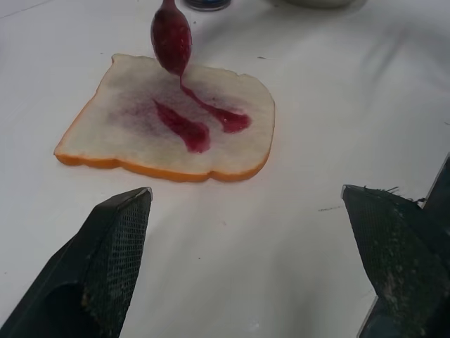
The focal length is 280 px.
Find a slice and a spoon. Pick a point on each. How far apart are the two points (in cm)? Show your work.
Slice: pixel (141, 124), depth ≈ 18.0 cm
Spoon: pixel (171, 31), depth ≈ 16.5 cm
Difference in the image plane ≈ 5.8 cm
Depth difference = 18.0 − 16.5 = 1.5 cm
Distance = √(difference in the image plane² + depth difference²) = √(5.8² + 1.5²) = 6.0 cm
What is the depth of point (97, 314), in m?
0.061
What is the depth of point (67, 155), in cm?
16.6
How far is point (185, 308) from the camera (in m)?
0.128
